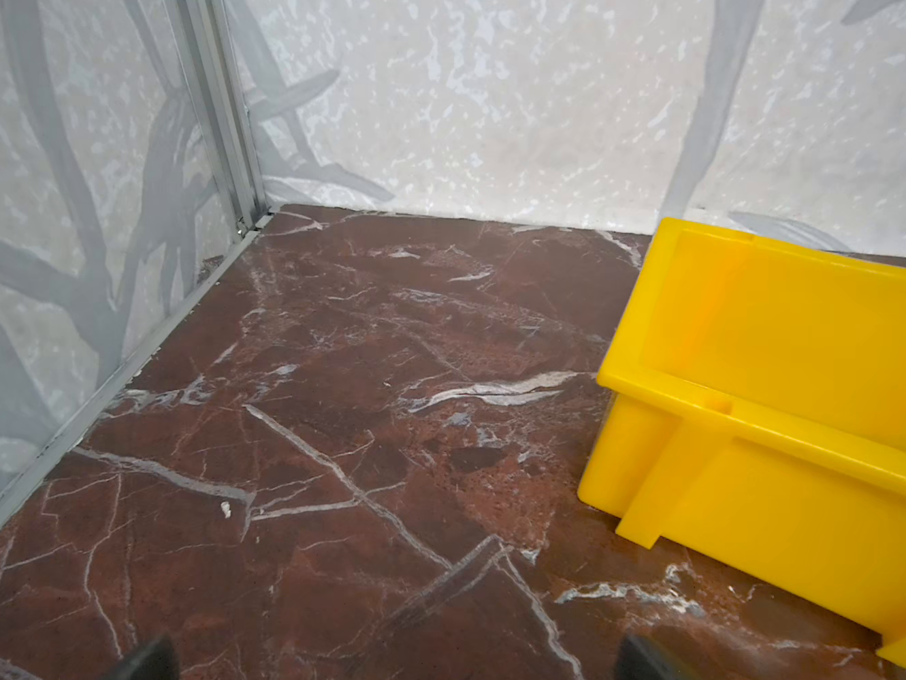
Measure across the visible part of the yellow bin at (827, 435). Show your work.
True size ~ 12.9 cm
Edge pixels: (810, 600), (878, 264)
Size in the image = sqrt((878 - 810)**2 + (600 - 264)**2) = 343 px
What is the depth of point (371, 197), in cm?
44.0
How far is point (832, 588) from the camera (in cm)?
16.2
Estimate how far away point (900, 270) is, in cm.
18.3
